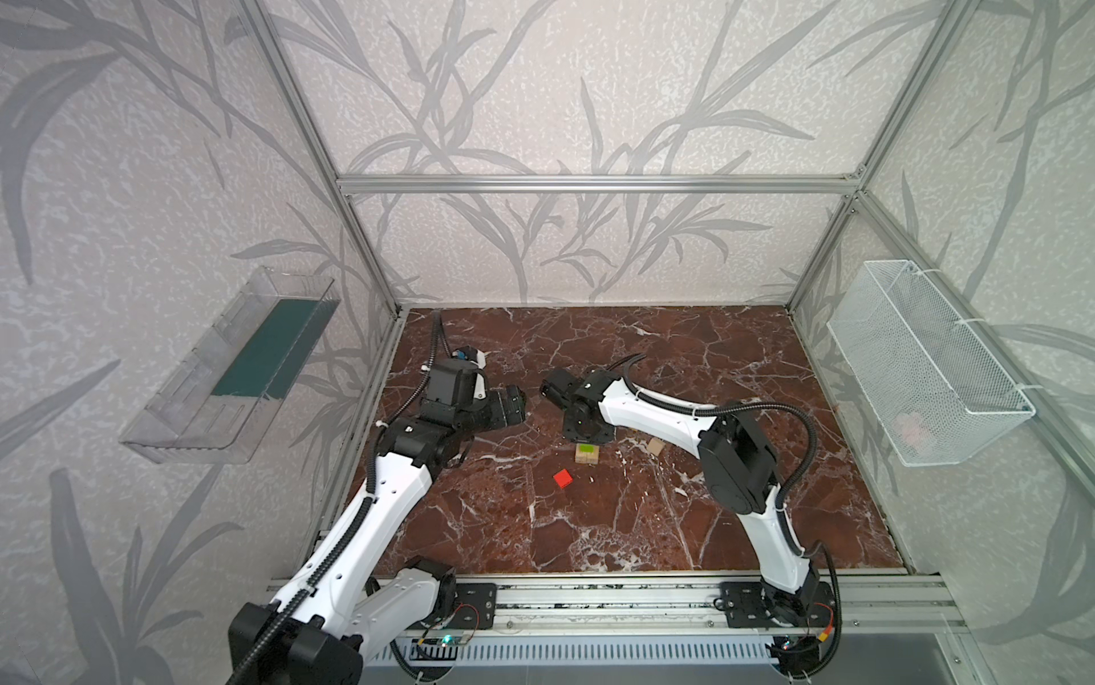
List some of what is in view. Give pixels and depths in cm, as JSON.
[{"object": "grooved natural wood block", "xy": [584, 453], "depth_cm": 91.3}, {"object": "red cube", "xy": [563, 477], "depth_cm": 90.4}, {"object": "aluminium frame crossbar", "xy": [345, 184], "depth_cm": 95.6}, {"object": "aluminium base rail", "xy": [617, 603], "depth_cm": 76.6}]
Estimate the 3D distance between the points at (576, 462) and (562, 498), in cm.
8.3
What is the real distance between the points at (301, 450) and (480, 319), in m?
0.539
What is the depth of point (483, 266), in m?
1.178
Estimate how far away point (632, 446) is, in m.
0.960
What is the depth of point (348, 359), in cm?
106.3
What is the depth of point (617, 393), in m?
0.651
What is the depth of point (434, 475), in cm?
53.9
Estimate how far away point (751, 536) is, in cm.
61.7
